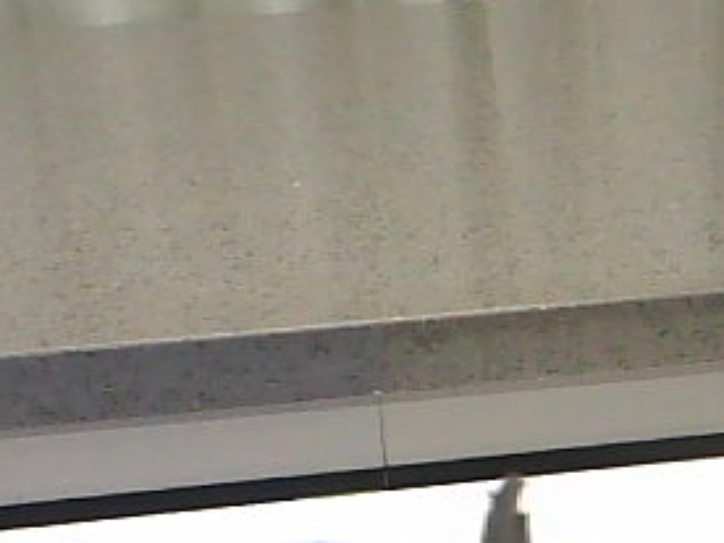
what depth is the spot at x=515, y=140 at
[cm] 82.8 cm
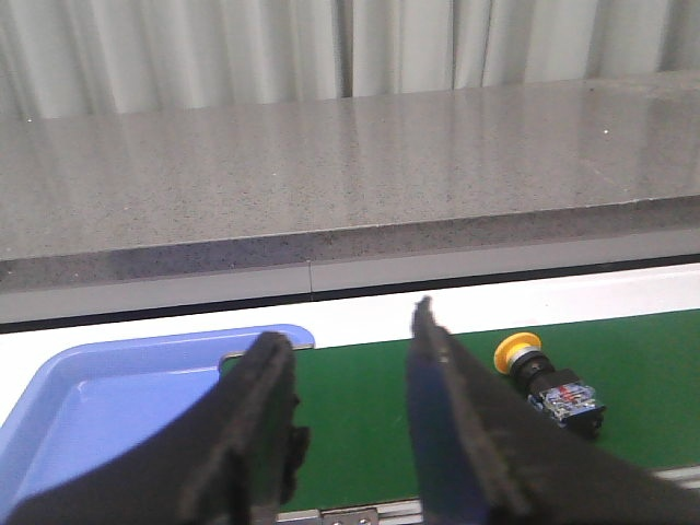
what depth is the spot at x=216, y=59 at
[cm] 116.4 cm
